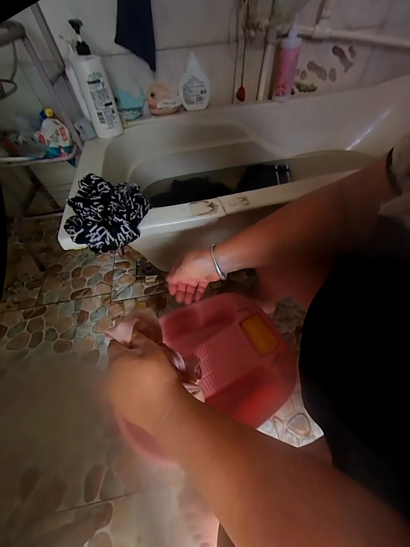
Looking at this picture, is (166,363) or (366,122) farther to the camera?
(366,122)

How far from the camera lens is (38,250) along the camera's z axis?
1.03m

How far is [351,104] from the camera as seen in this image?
1.00 meters

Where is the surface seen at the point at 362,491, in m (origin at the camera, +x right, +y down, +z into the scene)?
(0.121, 0.168, 0.163)

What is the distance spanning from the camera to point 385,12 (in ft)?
2.47

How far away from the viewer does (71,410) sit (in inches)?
25.10

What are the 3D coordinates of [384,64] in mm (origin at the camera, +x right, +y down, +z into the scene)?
(772, -899, 911)

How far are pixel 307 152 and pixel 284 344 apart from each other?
103.6 cm

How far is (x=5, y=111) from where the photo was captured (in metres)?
0.79

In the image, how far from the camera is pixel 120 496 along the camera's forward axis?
515 millimetres

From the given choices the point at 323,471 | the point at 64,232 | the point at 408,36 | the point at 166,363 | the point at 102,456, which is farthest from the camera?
the point at 408,36

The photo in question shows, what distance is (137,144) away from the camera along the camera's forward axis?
891mm

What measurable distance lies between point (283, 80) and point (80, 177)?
0.89 meters

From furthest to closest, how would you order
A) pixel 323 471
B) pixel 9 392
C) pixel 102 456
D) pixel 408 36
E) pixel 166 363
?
pixel 408 36, pixel 9 392, pixel 102 456, pixel 166 363, pixel 323 471

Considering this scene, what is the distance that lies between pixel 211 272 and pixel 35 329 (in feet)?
2.65

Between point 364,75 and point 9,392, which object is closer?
point 9,392

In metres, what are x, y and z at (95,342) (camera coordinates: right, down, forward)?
(-0.390, 0.244, 0.754)

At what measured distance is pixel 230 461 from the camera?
173 mm

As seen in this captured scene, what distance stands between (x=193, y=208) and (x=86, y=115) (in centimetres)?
60.8

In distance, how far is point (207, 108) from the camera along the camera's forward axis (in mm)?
890

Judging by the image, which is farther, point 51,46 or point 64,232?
point 51,46

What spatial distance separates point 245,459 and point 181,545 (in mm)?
546

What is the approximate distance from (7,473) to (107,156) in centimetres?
104.6
